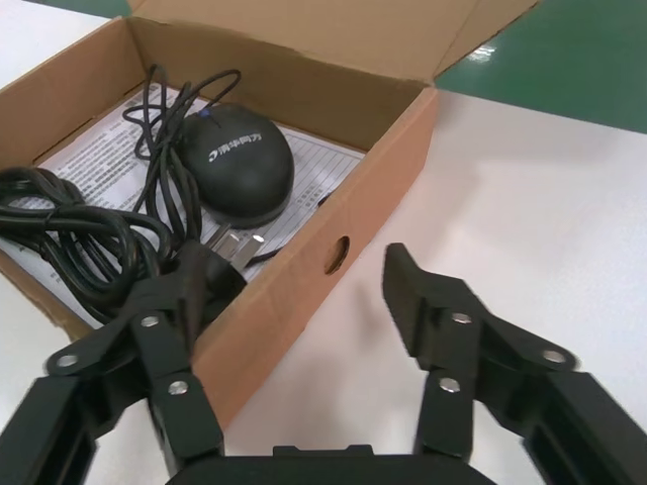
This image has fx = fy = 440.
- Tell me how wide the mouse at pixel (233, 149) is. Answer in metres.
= 0.057
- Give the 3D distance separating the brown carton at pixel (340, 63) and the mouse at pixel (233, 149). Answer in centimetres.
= 8.0
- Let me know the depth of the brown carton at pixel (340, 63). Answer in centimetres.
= 25.0
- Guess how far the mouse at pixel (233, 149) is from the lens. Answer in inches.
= 9.3
